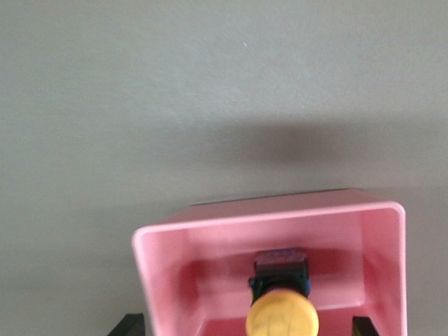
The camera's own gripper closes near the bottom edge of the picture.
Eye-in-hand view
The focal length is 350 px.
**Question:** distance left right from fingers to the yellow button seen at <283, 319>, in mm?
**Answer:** Looks like 16 mm to the right.

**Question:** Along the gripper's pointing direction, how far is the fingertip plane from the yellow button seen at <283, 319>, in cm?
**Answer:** I'd say 2.2 cm.

